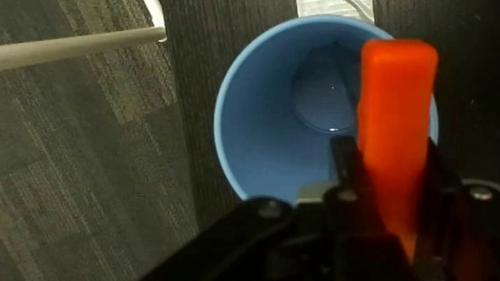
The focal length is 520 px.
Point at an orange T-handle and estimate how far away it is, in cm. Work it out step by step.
Position in the image: (400, 60)
Edges: (358, 143), (427, 151)
Size in the image = √((427 − 358)² + (151 − 143)²) = 69 px
Physical size ≈ 1.9 cm
Distance from the camera = focal length × physical size ÷ size in the image = 520 × 1.9 ÷ 69 = 14.3 cm
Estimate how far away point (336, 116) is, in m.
0.314
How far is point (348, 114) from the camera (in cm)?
31.3
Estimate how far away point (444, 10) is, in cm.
33.3
